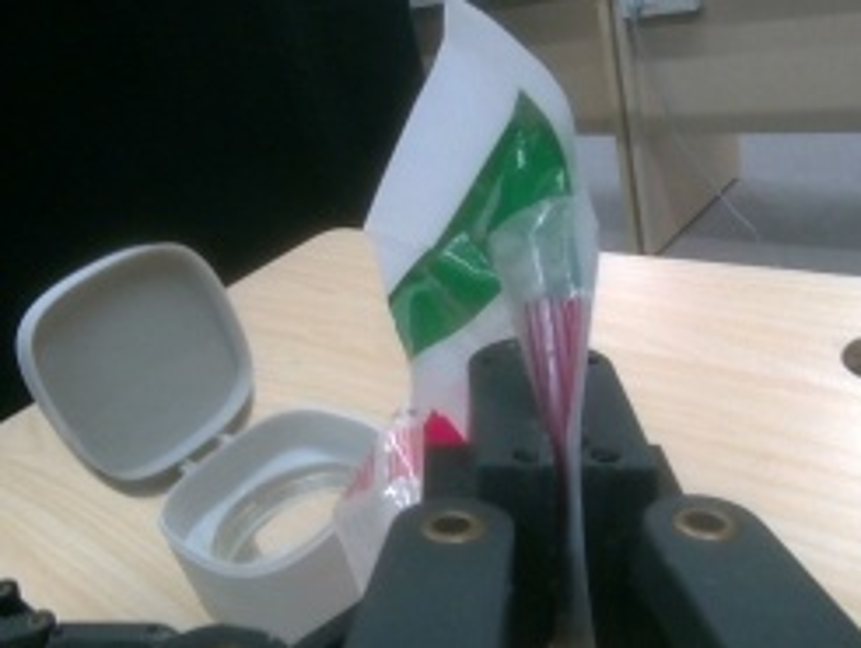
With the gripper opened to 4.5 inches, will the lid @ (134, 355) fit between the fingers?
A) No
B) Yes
B
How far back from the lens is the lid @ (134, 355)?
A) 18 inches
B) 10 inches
B
